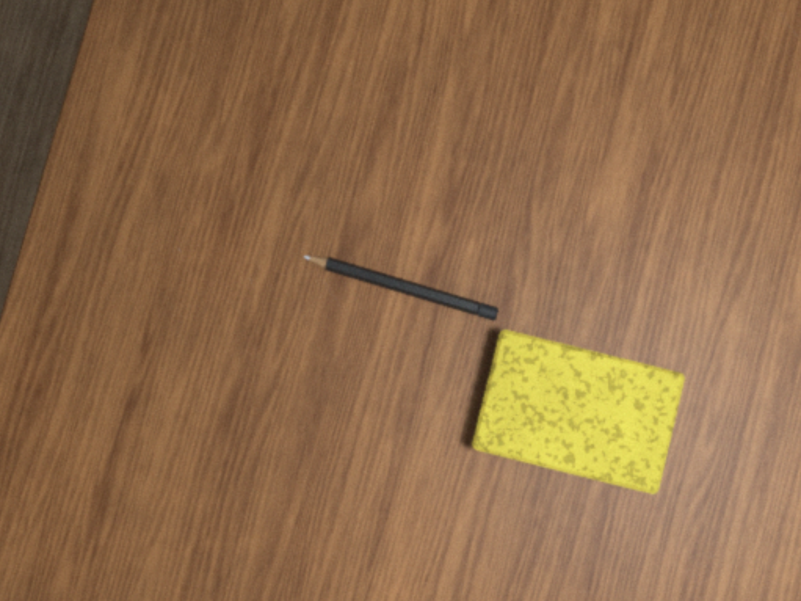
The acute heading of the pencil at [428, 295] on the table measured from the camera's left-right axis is 17°.
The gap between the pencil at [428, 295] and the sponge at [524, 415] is 0.8 centimeters.
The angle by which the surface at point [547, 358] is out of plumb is 90°.
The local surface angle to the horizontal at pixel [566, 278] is 0°.
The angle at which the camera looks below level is 83°.
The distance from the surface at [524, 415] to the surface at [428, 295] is 8.6 centimeters.
